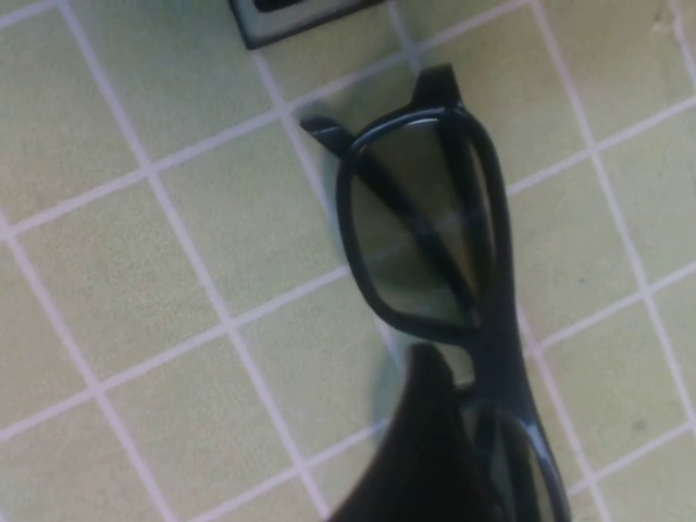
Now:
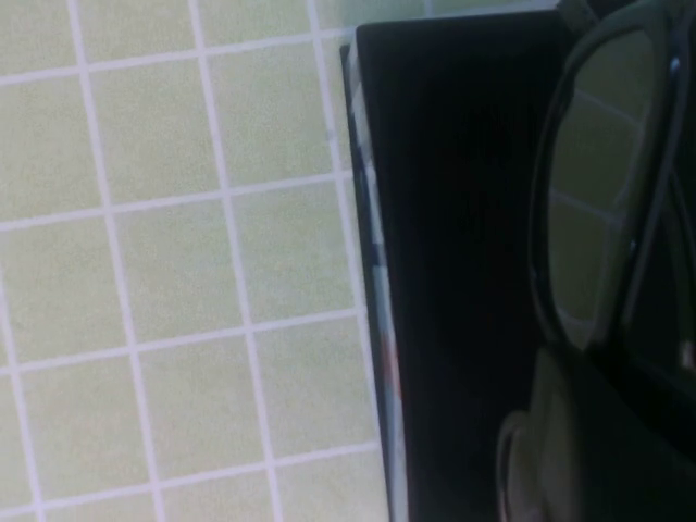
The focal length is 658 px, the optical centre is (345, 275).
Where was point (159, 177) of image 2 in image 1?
out of view
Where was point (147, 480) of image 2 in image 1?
out of view
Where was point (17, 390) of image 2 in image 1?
out of view
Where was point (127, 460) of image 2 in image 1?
out of view
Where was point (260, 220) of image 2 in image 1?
out of view
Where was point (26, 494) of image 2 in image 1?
out of view
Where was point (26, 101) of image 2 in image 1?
out of view
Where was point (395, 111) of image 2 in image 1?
out of view
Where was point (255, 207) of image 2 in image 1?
out of view
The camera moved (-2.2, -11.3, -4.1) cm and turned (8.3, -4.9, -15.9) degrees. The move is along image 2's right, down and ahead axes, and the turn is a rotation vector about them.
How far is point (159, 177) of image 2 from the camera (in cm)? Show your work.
Match in image 1: out of view, so can't triangulate
Depth by eye ~ 22.1 cm
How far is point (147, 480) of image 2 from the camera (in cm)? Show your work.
Match in image 1: out of view, so can't triangulate
Depth by eye ~ 22.2 cm
